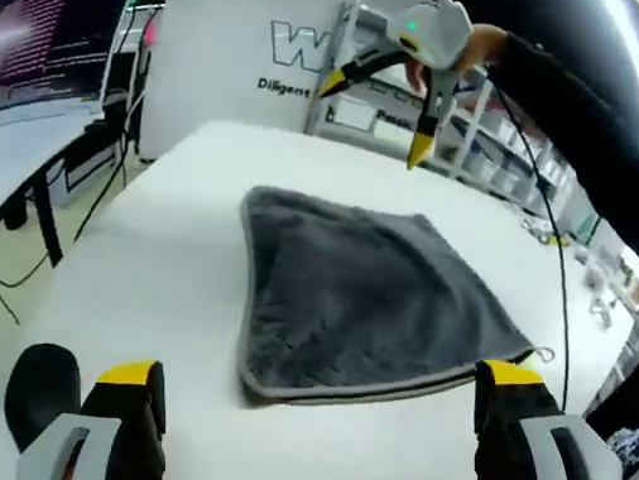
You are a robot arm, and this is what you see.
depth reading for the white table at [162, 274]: 22 cm
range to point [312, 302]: 24 cm
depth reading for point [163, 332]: 17 cm
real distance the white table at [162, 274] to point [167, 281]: 1 cm
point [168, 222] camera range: 30 cm
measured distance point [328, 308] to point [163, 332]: 15 cm
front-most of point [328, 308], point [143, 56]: point [328, 308]
